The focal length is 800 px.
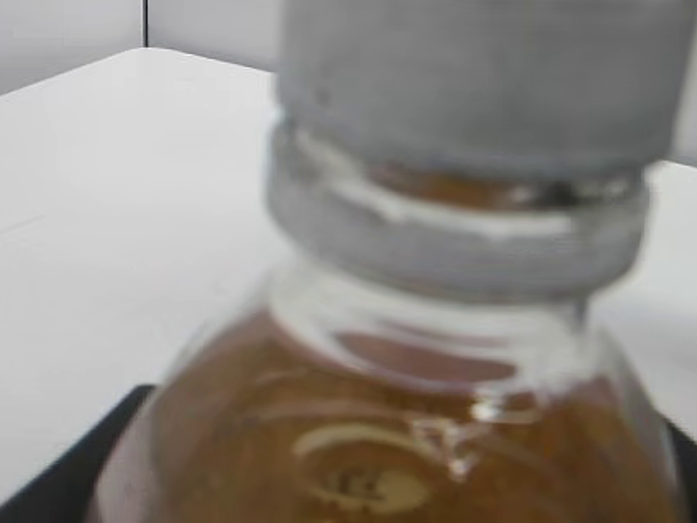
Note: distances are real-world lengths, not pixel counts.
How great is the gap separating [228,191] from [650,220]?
259mm

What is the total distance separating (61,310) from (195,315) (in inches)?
2.23

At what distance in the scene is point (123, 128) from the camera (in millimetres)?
529

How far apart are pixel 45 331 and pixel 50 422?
0.186 feet

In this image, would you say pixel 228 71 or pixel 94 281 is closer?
pixel 94 281

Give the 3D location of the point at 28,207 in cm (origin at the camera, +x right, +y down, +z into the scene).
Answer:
(-16.8, -2.9, 42.7)

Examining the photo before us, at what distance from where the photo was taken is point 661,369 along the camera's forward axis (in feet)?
1.200

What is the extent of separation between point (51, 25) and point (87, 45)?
0.045 meters

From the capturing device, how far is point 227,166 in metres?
0.498

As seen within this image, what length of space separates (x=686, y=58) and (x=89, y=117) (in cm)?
41.7

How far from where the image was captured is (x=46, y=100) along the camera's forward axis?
0.555 metres

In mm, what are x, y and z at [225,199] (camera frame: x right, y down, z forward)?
(-70, -36, 460)

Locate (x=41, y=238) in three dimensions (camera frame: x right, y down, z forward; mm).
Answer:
(-151, -12, 402)

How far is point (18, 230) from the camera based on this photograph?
0.405m

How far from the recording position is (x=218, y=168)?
0.495 meters

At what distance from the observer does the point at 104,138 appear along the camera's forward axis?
0.513 meters

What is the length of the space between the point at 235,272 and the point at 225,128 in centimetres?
18.5

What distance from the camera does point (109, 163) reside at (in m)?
0.482

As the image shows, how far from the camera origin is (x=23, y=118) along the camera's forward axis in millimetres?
523
